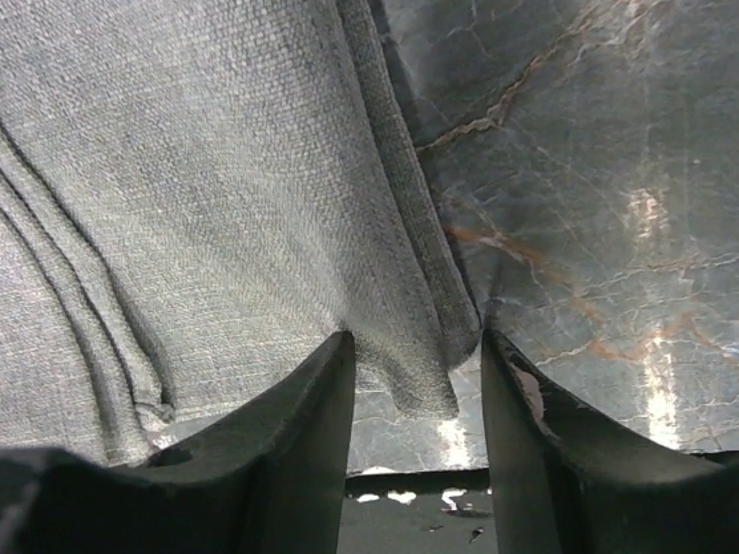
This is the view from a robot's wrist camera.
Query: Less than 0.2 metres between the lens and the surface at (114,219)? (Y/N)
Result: Y
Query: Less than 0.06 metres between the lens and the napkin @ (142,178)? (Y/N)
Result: N
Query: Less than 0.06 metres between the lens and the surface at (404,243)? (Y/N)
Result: N
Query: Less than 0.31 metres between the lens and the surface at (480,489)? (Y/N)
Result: Y
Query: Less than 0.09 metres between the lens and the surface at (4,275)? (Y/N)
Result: N
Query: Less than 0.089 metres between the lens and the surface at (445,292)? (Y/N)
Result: N
